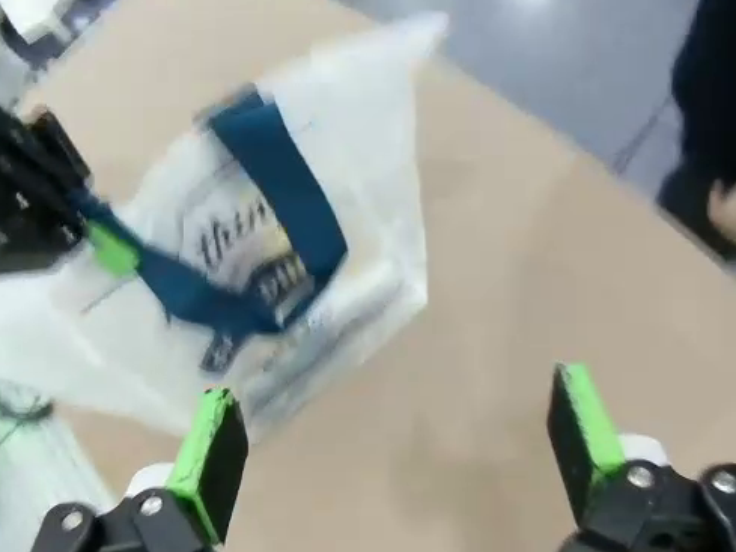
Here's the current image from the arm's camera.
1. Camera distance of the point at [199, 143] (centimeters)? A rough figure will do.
30 centimeters from the camera.
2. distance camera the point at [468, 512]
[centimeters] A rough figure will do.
It's about 45 centimeters away.
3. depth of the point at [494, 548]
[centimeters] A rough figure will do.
Around 43 centimeters.
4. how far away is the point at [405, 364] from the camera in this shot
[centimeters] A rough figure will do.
The camera is 51 centimeters from the point at [405, 364].
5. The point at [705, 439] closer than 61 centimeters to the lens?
yes
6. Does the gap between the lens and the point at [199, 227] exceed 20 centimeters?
yes
